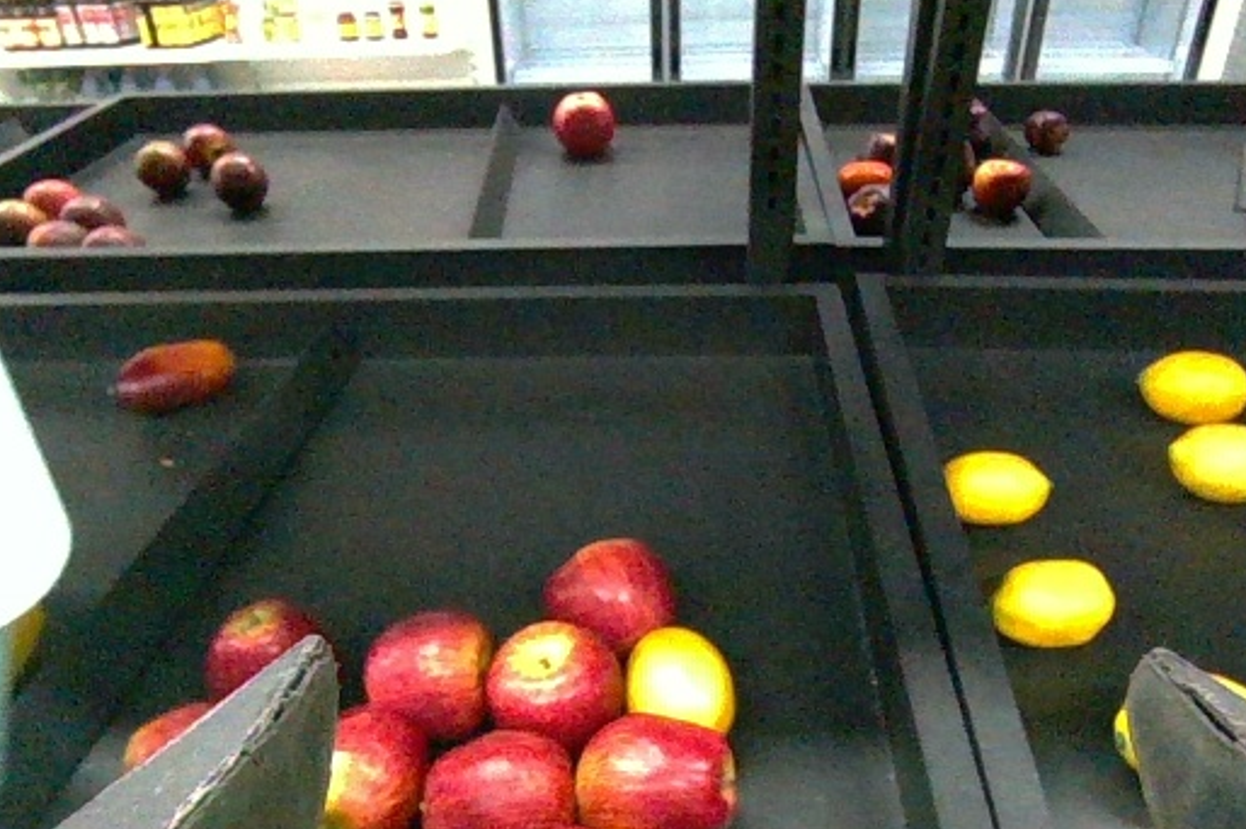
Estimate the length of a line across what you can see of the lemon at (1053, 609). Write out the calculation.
Physical size ~ 5.6 cm
Edges: (1053, 561), (1053, 645)
Size in pixels = 645 - 561 = 84 px
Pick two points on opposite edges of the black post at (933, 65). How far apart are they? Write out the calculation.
Physical size ~ 6.6 cm
Edges: (906, 61), (978, 74)
Size in pixels = sqrt((978 - 906)**2 + (74 - 61)**2) = 73 px
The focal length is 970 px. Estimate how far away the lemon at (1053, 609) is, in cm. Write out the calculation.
Depth = focal length * physical size / size in pixels = 970 * 5.6 / 84 = 64.7 cm
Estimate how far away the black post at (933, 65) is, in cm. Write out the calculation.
Depth = focal length * physical size / size in pixels = 970 * 6.6 / 73 = 87.7 cm
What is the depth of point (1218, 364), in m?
0.857
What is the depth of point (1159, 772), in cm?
9.7
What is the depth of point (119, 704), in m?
0.620
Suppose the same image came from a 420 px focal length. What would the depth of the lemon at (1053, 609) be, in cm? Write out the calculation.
Depth = focal length * physical size / size in pixels = 420 * 5.6 / 84 = 28.0 cm
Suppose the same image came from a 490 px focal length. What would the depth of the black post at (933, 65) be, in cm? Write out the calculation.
Depth = focal length * physical size / size in pixels = 490 * 6.6 / 73 = 44.3 cm
